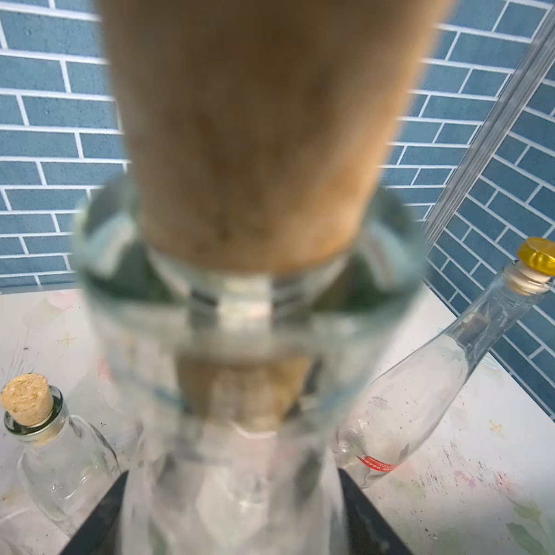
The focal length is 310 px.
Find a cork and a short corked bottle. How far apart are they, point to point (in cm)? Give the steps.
Cork: pixel (25, 397), depth ≈ 17.0 cm
Short corked bottle: pixel (68, 469), depth ≈ 20.8 cm
Gap in the image plane ≈ 5.6 cm
Depth gap = 20.8 − 17.0 = 3.8 cm
Total distance = √(gap in the image plane² + depth gap²) = √(5.6² + 3.8²) = 6.8 cm
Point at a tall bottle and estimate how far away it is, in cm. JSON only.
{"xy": [395, 417], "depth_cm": 30.6}
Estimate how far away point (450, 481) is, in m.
0.44
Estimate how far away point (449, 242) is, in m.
0.71
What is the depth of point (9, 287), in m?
0.59
